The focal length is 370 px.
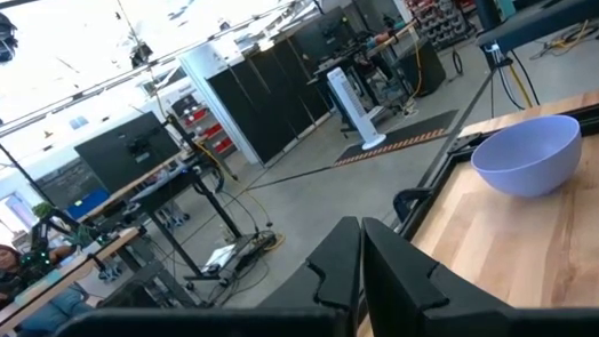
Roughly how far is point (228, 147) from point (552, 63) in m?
4.07

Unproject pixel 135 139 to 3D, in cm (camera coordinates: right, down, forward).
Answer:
(-129.8, -22.7, 303.2)

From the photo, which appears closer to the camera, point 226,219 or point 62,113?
point 226,219

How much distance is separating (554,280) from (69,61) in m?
5.20

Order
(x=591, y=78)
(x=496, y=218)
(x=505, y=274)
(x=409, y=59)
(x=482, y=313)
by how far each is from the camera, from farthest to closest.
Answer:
(x=409, y=59) → (x=591, y=78) → (x=496, y=218) → (x=505, y=274) → (x=482, y=313)

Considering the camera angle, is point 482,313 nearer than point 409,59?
Yes

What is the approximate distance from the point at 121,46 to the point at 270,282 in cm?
374.9

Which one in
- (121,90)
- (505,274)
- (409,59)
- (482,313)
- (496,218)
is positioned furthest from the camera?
(121,90)

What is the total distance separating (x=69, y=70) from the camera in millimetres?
4491

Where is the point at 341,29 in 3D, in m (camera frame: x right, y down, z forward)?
(0.451, -1.493, 3.935)

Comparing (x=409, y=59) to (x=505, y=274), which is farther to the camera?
(x=409, y=59)

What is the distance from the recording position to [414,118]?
3.82m

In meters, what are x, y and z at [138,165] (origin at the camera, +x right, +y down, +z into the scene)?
(-1.273, -0.027, 3.039)

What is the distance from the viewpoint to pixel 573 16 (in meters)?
0.73

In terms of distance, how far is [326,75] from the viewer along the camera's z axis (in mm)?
3643

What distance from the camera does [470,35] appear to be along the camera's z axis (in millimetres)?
4677

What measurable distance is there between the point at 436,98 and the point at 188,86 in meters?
3.26

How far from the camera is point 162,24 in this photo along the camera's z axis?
492.6cm

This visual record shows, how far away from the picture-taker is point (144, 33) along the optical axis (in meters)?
4.88

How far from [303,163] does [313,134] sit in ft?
3.27

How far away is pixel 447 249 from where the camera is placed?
1.742ft

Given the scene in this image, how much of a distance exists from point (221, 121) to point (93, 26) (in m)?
1.83

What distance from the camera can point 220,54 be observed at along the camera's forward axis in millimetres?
5118
